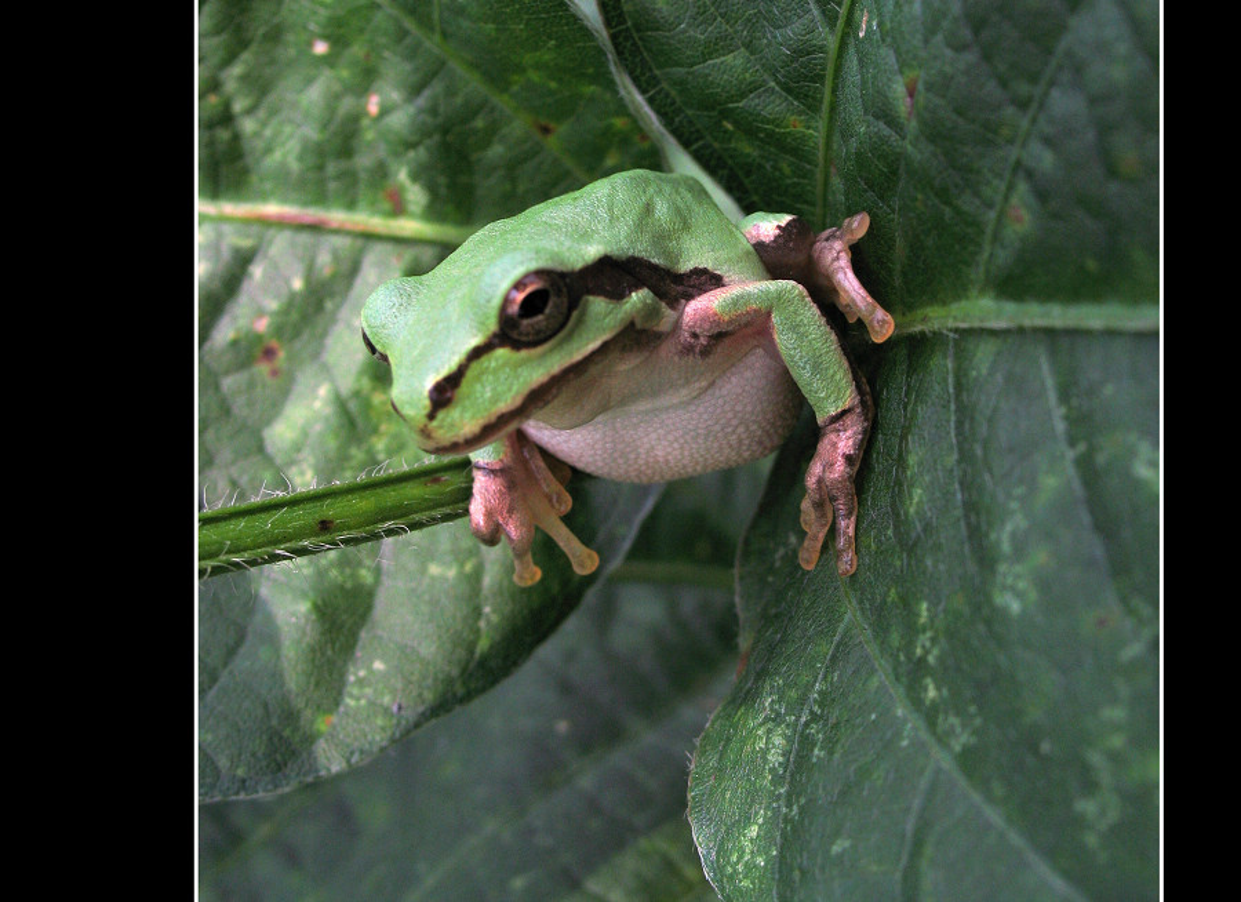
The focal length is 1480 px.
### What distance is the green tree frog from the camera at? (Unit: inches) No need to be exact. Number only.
3

